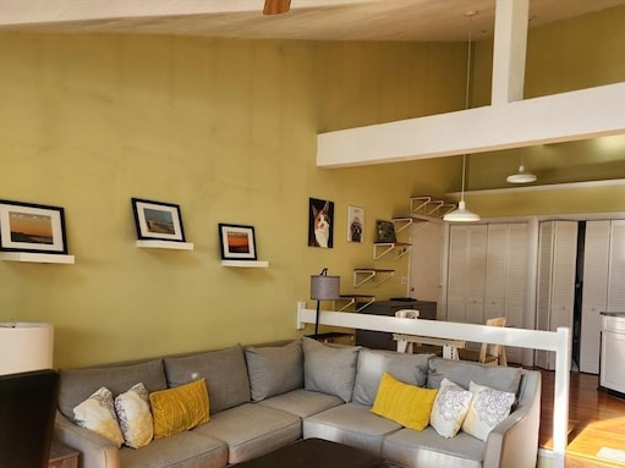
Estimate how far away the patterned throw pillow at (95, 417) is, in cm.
277.1
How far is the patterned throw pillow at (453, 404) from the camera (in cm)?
329.7
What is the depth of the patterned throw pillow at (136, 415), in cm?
289.3
